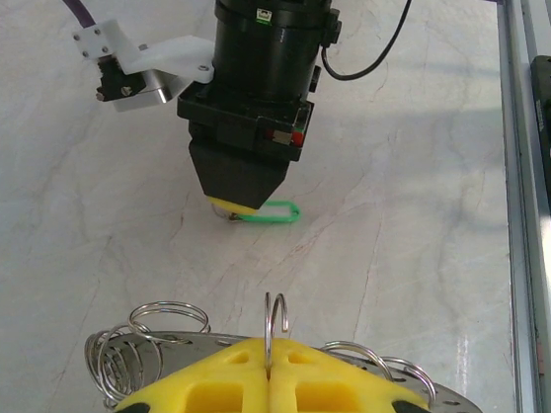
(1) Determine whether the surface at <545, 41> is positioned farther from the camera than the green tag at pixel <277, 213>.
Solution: yep
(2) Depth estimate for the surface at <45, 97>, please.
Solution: Close to 15.3 inches.
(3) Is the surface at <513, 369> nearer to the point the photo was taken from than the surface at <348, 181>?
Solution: yep
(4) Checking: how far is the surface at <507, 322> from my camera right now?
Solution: 9.7 inches or so.
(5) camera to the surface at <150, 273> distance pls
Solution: Approximately 10.5 inches.
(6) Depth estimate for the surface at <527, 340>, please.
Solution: 9.4 inches from the camera.
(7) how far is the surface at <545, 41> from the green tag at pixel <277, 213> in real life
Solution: That's roughly 15.7 inches.
